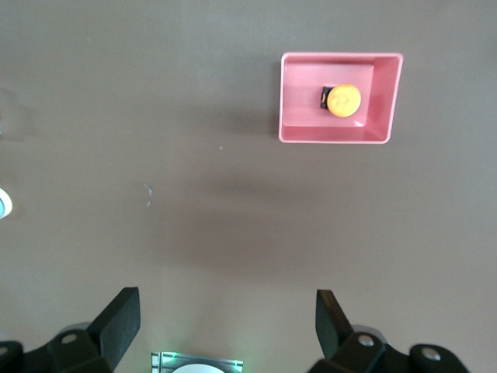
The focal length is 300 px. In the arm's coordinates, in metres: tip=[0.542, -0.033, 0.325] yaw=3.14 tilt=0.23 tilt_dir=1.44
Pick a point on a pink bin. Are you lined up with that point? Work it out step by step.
Pink bin: pixel (335, 134)
Going straight down, the gripper lands at: (247, 154)
Offset right in the image ≈ 0.125 m
Offset up in the image ≈ 0.037 m
Image right, in the arm's axes = (cos(yaw), sin(yaw)) = (cos(3.14), sin(3.14)) = (-1.000, 0.002)
Image up, in the arm's axes = (-sin(yaw), cos(yaw)) = (-0.002, -1.000)
Move = offset right × image right + offset up × image up = 0.125 × (-1.000, 0.002) + 0.037 × (-0.002, -1.000) = (-0.125, -0.037) m
Target = tip + move = (0.542, -0.033) + (-0.125, -0.037) = (0.417, -0.070) m
Length of the move = √((-0.125)² + (-0.037)²) = 0.130 m
Lined up (within 0.02 m)? 0.130 ≥ 0.02, so no
